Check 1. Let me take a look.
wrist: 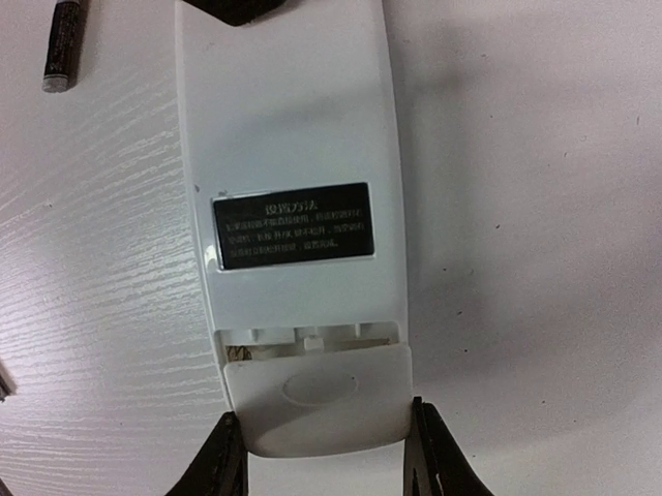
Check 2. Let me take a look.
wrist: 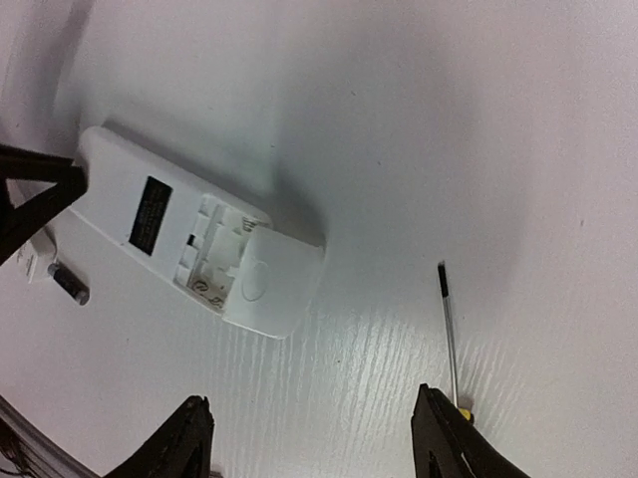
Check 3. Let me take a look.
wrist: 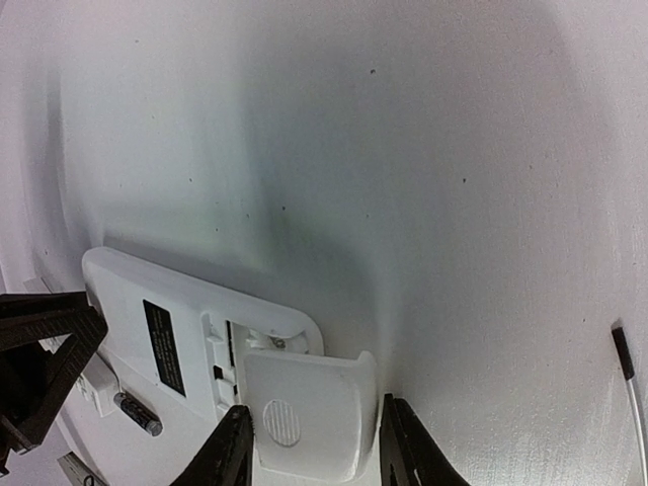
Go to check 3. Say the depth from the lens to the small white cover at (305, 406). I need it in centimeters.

8.5

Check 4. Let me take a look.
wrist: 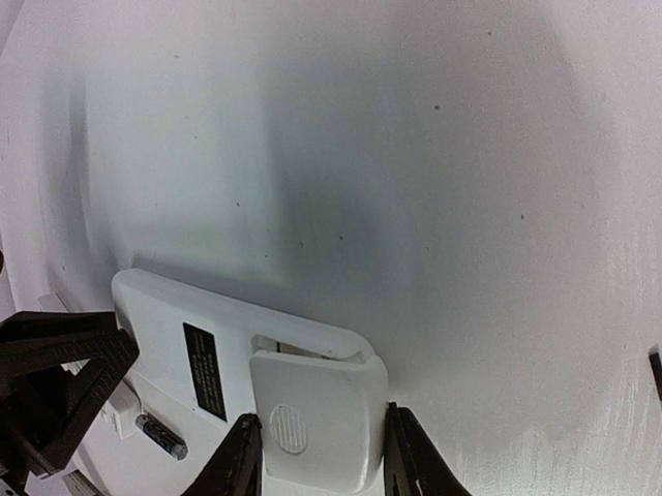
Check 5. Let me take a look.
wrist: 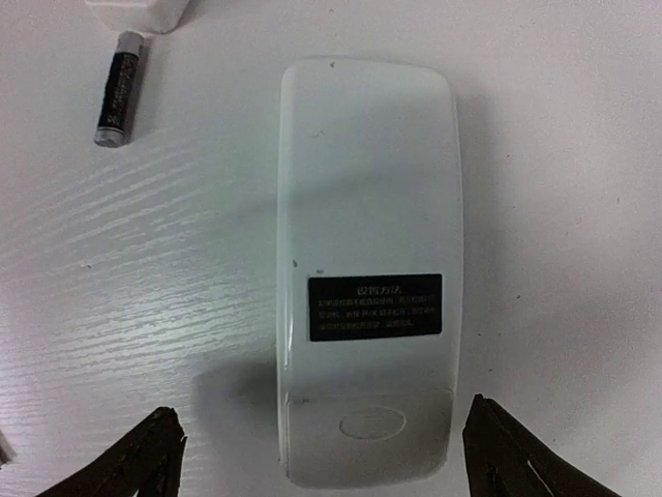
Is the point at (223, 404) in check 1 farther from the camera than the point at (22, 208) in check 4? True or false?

false

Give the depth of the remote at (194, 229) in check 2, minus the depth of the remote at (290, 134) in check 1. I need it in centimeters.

7.2

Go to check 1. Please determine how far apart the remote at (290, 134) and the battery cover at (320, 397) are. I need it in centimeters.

6.5

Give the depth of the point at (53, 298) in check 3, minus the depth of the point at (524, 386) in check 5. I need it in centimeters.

3.3

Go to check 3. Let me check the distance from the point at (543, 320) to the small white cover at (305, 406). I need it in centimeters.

6.4

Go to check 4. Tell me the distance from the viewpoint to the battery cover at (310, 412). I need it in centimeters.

8.3

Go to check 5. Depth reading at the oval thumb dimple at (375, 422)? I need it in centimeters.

9.3

